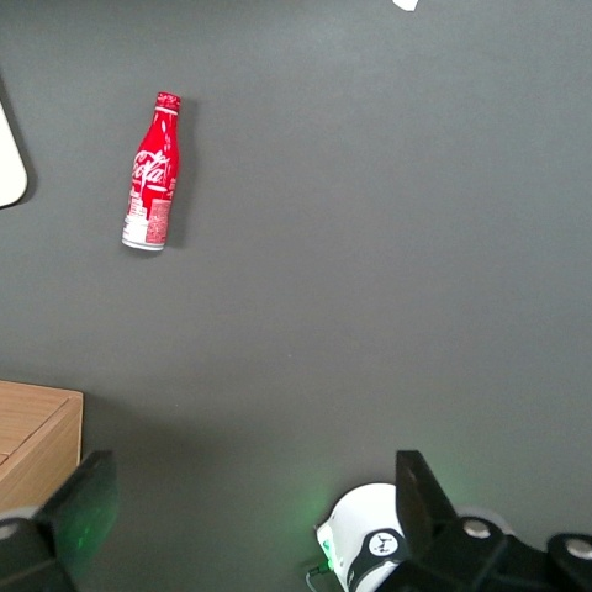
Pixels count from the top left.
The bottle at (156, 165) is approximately 5cm in width.
